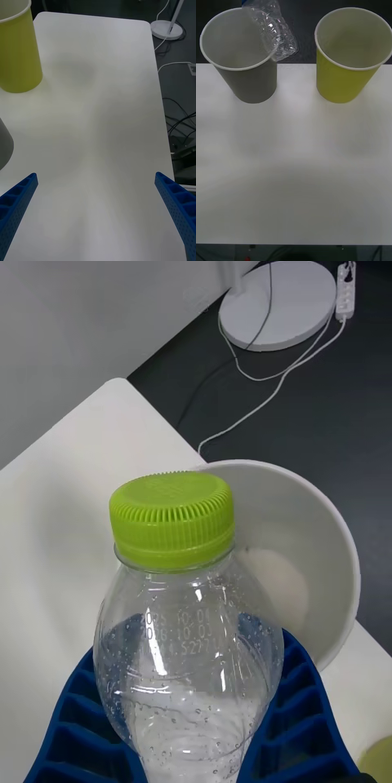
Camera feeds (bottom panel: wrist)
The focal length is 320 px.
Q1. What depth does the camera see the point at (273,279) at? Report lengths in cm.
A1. approximately 164.4 cm

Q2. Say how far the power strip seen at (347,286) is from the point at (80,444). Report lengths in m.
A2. approximately 1.586 m

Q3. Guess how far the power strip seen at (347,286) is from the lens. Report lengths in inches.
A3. approximately 58.9 in

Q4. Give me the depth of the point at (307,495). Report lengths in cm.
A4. approximately 28.5 cm

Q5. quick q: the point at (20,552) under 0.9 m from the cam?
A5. yes

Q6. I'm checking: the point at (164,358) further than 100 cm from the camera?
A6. yes

